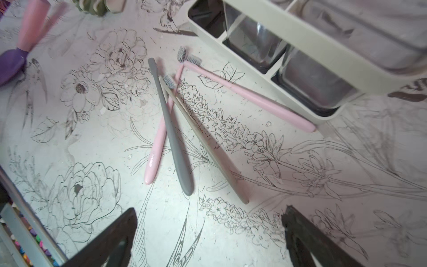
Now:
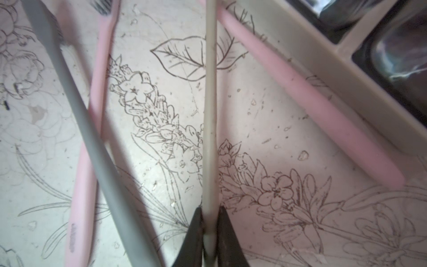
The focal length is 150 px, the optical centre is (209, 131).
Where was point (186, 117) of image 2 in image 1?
[211, 105]
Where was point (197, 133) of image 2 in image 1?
[216, 112]
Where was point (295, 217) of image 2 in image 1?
[265, 156]
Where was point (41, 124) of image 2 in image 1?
[143, 107]
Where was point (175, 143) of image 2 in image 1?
[205, 116]
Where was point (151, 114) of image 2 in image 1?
[195, 103]
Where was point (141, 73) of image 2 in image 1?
[192, 85]
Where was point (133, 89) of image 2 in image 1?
[188, 92]
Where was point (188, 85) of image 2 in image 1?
[213, 90]
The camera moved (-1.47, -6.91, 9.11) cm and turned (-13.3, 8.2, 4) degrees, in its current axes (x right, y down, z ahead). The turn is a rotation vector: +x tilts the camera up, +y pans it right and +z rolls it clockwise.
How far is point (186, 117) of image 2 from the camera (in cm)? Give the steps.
Match in image 1: (211, 105)
Lens distortion: small
With the camera's turn undone = (211, 105) rotated by (13.3, -8.2, -4) degrees = (185, 67)
Shift in y = 67 - 117 = -50 px
Pixels from centre = 67 - 131 = -64 px
Depth = (focal length * move down - pixels from centre * move ahead) / shift = (150 * (-6.91) - (-64) * 9.11) / (-50) = (-1036.5 - (-583.04)) / (-50) = -453.46 / (-50) = 9.1 cm
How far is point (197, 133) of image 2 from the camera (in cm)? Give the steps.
Match in image 1: (216, 112)
Lens distortion: small
With the camera's turn undone = (216, 112) rotated by (13.3, -8.2, -4) degrees = (191, 75)
Shift in y = 75 - 133 = -58 px
Pixels from centre = 75 - 131 = -56 px
Depth = (focal length * move down - pixels from centre * move ahead) / shift = (150 * (-6.91) - (-56) * 9.11) / (-58) = (-1036.5 - (-510.16)) / (-58) = -526.34 / (-58) = 9.1 cm
